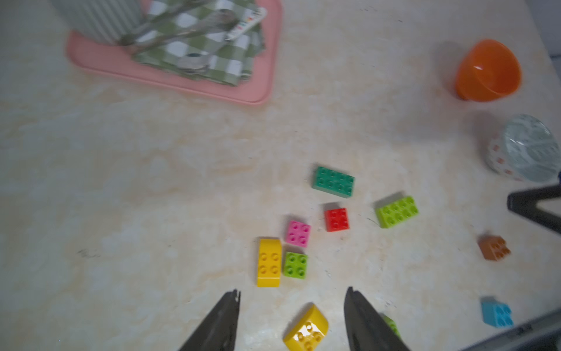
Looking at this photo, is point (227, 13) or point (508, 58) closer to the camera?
point (227, 13)

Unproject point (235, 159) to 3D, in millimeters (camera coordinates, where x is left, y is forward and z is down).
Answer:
(80, 305, -39)

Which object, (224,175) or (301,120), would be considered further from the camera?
(301,120)

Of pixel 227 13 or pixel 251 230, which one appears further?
pixel 227 13

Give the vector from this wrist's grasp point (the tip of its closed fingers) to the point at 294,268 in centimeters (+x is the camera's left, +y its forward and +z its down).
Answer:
(-1.0, 18.0, 5.7)

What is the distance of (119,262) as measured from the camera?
25.9cm

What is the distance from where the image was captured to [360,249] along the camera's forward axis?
0.314 metres

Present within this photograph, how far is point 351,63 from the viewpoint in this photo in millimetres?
369

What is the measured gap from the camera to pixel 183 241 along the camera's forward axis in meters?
0.275

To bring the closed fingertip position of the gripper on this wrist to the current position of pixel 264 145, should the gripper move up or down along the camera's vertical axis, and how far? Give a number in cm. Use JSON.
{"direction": "up", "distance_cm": 11.1}

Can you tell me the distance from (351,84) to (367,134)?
93mm

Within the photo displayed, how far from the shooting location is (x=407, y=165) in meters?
0.352

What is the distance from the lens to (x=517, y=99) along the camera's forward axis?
0.421 meters

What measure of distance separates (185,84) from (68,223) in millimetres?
237

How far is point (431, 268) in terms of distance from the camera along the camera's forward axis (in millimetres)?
328

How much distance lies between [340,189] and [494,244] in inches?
11.17

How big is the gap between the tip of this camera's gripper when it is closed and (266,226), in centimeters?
20.4

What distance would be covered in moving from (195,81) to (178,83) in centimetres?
2.7

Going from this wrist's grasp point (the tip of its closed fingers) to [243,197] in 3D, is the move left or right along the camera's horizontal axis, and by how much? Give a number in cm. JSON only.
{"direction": "left", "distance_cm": 6.7}

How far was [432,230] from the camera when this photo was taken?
0.339 metres

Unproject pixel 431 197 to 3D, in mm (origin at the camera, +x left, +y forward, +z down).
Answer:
(-256, 349, 18)

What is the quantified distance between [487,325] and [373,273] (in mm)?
221

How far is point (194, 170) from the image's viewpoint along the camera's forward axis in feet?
0.960

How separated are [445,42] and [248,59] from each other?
421mm

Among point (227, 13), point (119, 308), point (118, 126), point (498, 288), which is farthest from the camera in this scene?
point (498, 288)

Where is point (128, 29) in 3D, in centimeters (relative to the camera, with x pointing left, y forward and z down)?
(22.3, 27.4, -20.6)

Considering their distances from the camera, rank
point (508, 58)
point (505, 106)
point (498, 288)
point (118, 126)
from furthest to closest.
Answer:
point (505, 106)
point (508, 58)
point (498, 288)
point (118, 126)
